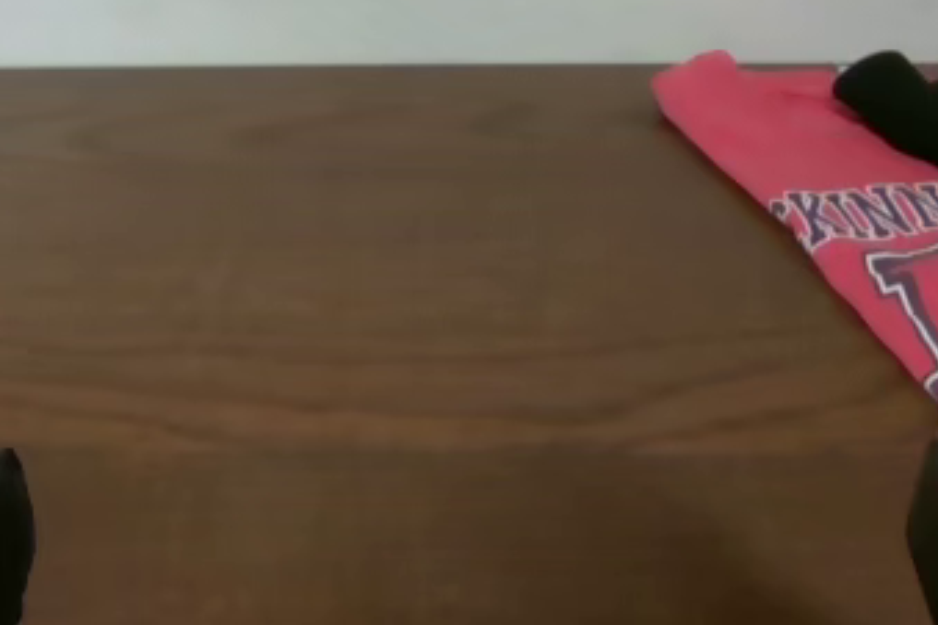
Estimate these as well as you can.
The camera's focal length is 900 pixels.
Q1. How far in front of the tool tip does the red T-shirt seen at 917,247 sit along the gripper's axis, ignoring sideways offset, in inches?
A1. about 11.4 inches

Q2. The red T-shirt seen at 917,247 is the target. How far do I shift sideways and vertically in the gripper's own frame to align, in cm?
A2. 20.5 centimeters to the right; 12.2 centimeters down

